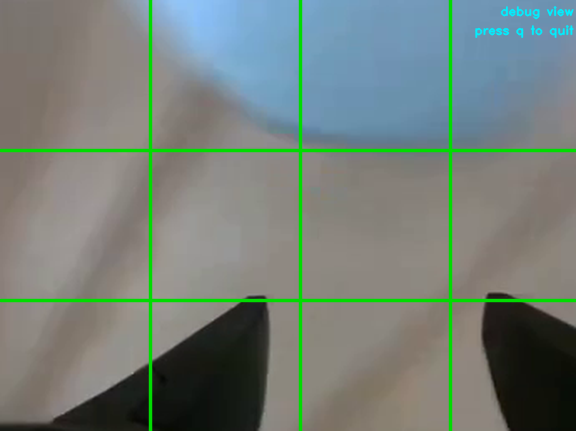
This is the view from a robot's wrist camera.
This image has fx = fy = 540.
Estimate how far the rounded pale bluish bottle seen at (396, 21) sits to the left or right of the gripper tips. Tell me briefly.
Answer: 0.6cm to the right, more or less.
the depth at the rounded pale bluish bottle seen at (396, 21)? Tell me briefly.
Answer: 12.2cm.
